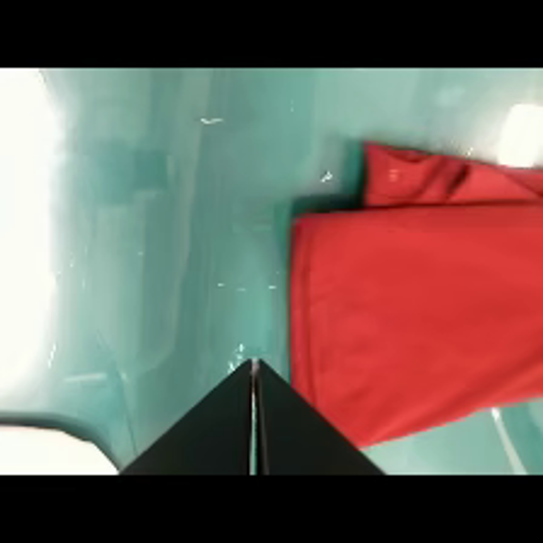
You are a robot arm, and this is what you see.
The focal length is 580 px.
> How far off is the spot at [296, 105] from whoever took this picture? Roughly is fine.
about 33 centimetres
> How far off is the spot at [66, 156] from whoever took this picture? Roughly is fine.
about 31 centimetres
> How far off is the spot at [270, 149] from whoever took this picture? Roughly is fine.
about 34 centimetres
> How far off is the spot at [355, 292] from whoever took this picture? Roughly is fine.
about 37 centimetres
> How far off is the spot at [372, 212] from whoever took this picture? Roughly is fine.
about 36 centimetres
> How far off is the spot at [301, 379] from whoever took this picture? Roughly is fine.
about 39 centimetres
